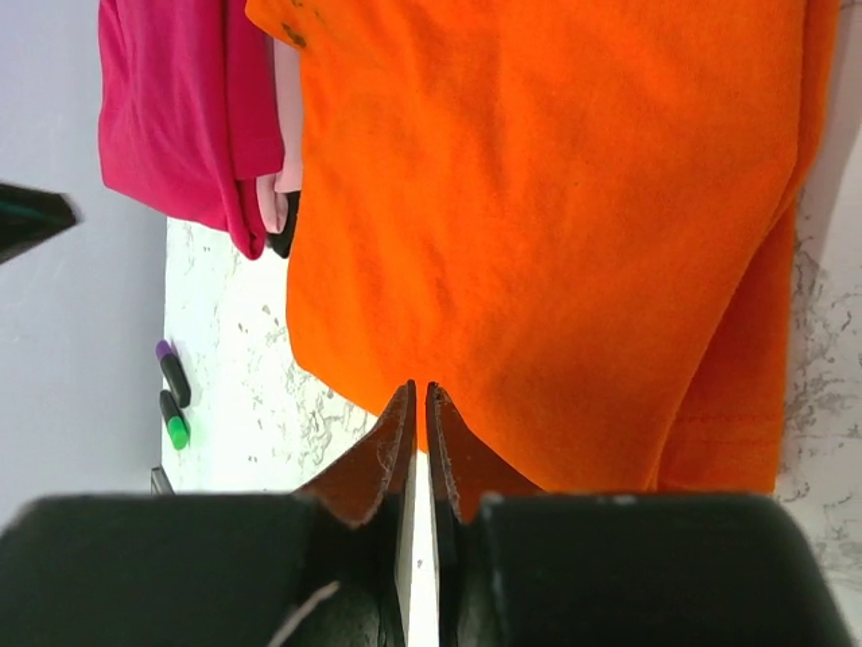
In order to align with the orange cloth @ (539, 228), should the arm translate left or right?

right

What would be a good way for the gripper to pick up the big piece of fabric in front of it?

Pinch an edge and lift gently

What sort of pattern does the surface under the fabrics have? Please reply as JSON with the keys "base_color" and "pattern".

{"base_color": "white", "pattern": "grey marble-like veins"}

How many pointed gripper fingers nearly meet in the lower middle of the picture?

Two fingers

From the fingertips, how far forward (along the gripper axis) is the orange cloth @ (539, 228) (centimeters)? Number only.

4.1

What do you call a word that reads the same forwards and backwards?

A palindrome

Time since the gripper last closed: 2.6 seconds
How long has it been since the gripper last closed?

It has been 2.6 seconds since the gripper last closed.

